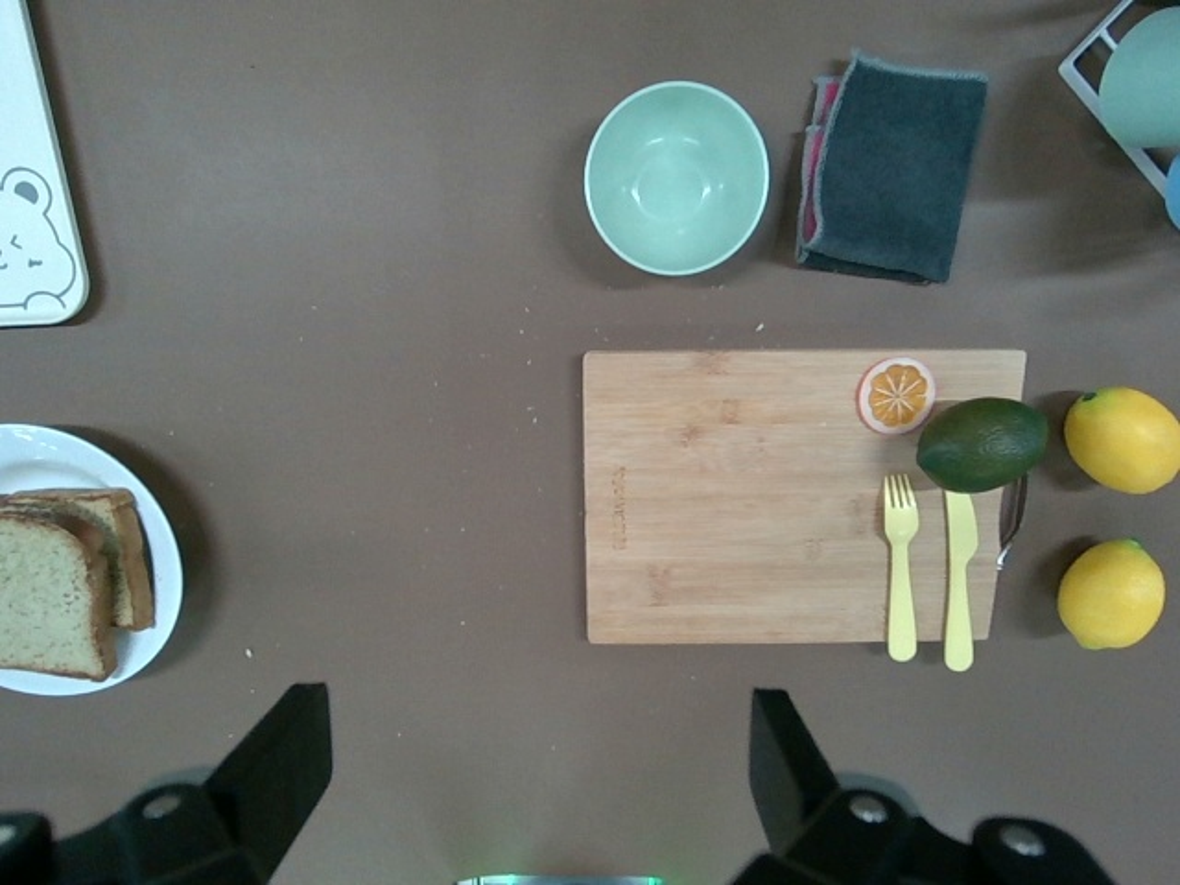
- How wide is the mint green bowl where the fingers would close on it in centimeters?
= 11.9
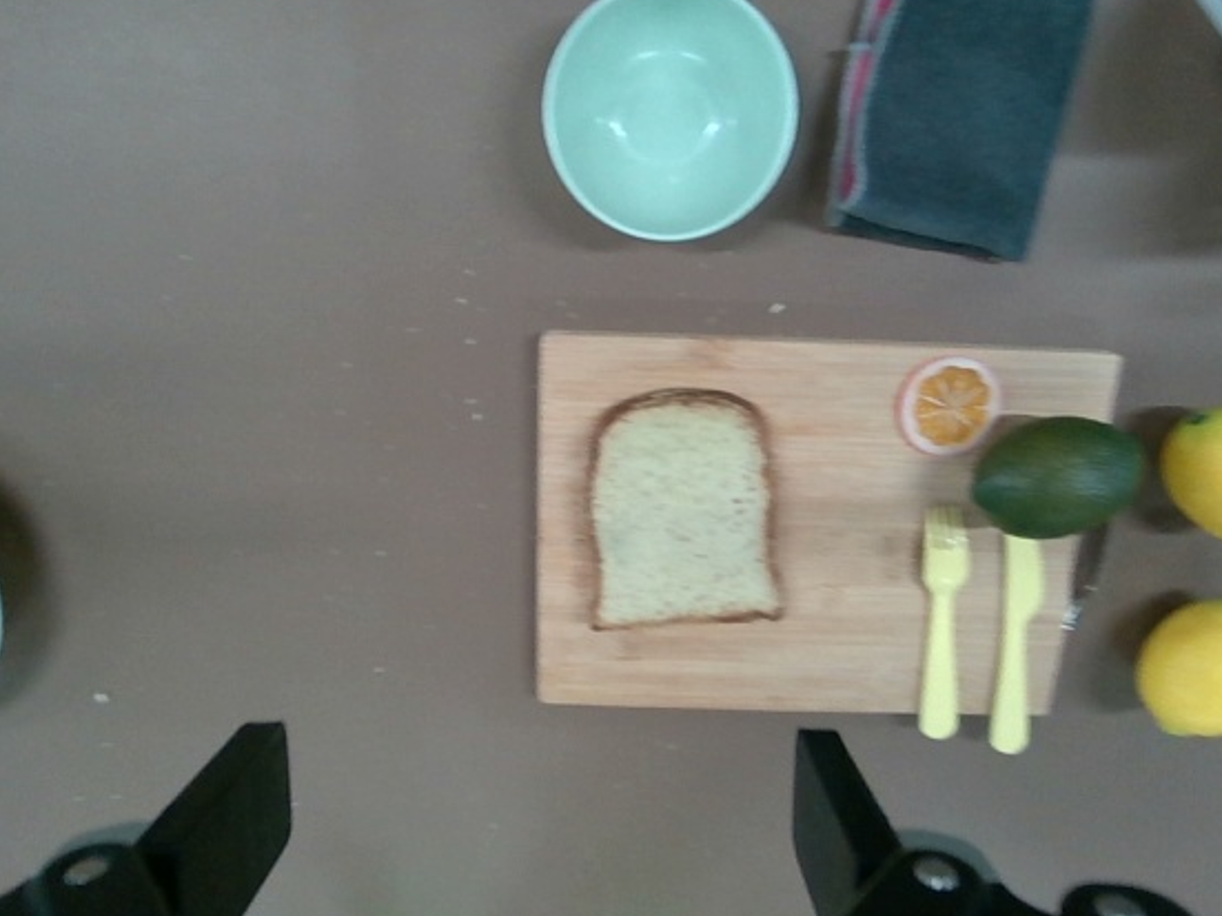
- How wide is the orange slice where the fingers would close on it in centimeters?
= 5.7
